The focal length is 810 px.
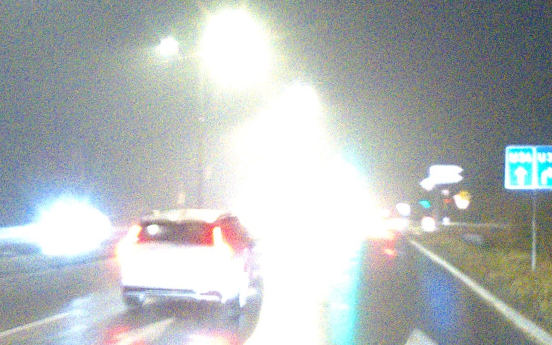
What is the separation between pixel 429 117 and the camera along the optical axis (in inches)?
2682

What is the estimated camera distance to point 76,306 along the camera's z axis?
1240cm

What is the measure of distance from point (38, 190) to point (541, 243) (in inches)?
2153

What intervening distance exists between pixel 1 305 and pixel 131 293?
262cm

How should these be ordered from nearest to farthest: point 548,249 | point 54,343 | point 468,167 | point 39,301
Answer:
point 54,343 < point 39,301 < point 548,249 < point 468,167

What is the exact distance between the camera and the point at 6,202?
68187mm

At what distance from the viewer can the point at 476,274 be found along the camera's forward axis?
18916mm

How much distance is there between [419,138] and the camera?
224ft

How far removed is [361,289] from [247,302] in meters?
5.63

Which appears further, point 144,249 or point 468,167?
point 468,167

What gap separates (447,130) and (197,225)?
59103 millimetres

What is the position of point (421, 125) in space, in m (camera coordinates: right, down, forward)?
(12.35, -3.82, 68.25)

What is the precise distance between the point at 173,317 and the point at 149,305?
46cm

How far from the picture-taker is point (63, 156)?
6716cm

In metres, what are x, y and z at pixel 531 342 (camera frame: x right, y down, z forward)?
(3.21, 2.03, 9.99)

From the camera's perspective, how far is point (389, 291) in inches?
639

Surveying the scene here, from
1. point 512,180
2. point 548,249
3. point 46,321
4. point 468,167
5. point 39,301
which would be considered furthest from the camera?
point 468,167

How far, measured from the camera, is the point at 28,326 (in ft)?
33.6

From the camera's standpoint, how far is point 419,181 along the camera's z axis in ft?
225

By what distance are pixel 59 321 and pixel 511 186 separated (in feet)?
36.4

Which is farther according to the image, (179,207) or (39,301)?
(39,301)

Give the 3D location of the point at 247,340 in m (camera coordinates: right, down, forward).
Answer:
(-0.33, 1.91, 9.58)

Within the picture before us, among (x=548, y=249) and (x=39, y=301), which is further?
(x=548, y=249)
